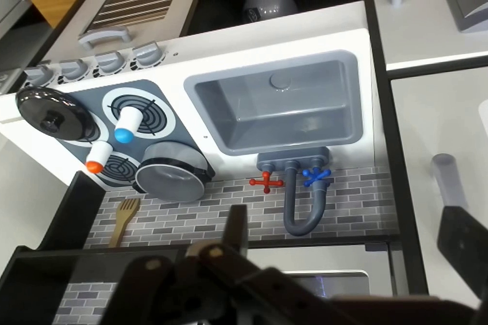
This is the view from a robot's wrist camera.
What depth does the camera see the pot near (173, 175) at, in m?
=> Around 0.650 metres.
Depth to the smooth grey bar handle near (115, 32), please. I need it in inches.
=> The smooth grey bar handle near (115, 32) sits about 24.5 inches away.
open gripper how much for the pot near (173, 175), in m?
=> roughly 0.115 metres
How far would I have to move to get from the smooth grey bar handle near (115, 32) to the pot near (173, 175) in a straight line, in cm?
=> Close to 27.0 centimetres.
